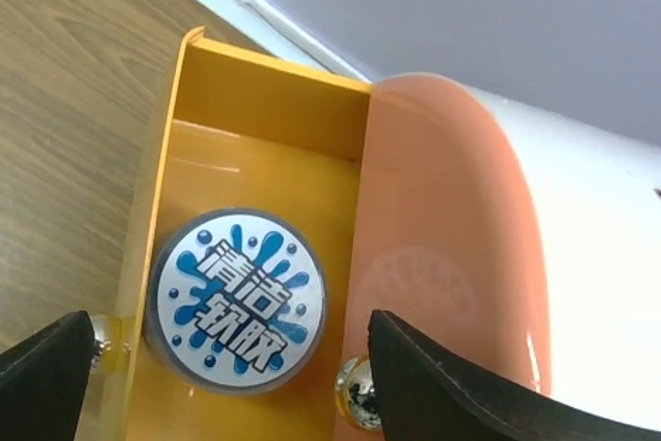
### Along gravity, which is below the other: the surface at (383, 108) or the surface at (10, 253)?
The surface at (10, 253)

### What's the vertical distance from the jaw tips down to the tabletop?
~207 mm

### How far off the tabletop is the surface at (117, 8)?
~0 mm

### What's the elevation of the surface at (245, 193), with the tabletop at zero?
~103 mm

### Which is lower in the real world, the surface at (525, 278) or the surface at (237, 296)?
The surface at (237, 296)

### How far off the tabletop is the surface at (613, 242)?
~248 mm

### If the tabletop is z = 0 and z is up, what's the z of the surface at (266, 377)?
~171 mm

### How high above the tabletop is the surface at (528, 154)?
~238 mm

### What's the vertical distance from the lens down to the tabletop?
~353 mm

